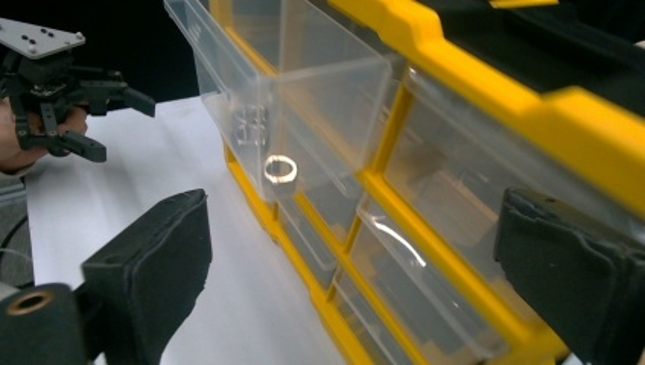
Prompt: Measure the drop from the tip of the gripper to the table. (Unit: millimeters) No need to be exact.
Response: I'd estimate 279 mm.

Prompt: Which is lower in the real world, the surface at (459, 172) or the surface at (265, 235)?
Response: The surface at (265, 235) is lower.

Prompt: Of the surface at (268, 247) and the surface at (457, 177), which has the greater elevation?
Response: It's the surface at (457, 177).

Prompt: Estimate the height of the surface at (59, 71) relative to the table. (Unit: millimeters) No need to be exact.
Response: It's 155 mm up.

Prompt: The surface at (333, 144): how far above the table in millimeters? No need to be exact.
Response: It's 242 mm up.

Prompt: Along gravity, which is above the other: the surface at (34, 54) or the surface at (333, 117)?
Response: The surface at (333, 117) is higher.

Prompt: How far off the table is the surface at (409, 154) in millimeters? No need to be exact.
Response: Its height is 246 mm.

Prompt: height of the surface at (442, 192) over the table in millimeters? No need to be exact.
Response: Its height is 242 mm.

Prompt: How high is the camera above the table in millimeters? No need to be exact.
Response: It's 362 mm up.

